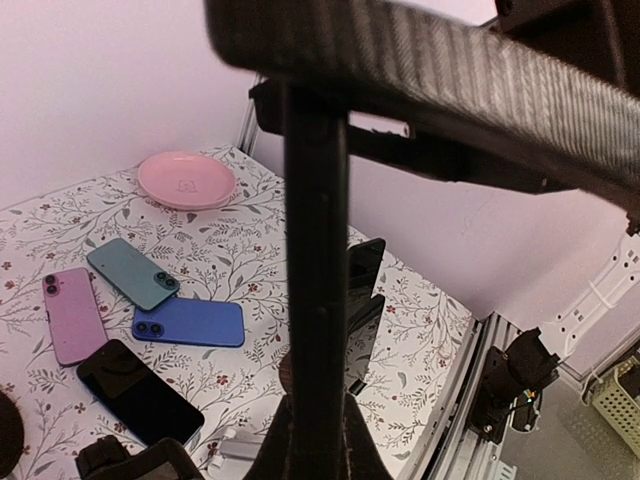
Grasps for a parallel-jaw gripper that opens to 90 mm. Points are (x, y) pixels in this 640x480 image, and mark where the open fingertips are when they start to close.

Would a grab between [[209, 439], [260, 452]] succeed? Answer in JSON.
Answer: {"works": true}

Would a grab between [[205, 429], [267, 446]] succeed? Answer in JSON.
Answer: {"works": true}

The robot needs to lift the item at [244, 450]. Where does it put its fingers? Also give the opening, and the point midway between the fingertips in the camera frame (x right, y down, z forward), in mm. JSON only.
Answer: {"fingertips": [[226, 428], [242, 463]], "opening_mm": 43, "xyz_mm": [-87, 222, 306]}

